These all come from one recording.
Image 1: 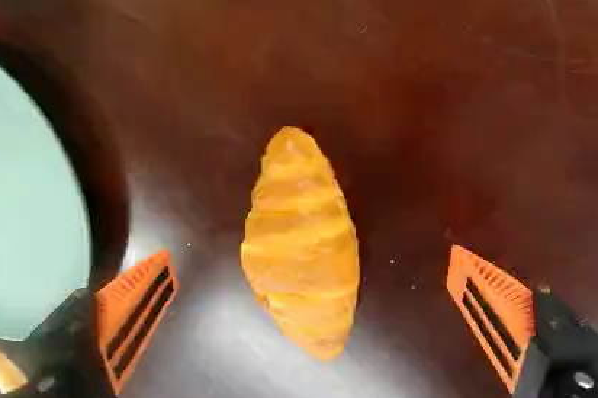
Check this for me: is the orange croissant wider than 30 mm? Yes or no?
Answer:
Yes
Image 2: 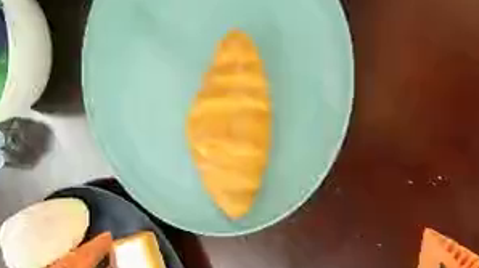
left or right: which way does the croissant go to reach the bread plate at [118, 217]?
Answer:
Left
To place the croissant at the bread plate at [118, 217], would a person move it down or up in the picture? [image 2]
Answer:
Down
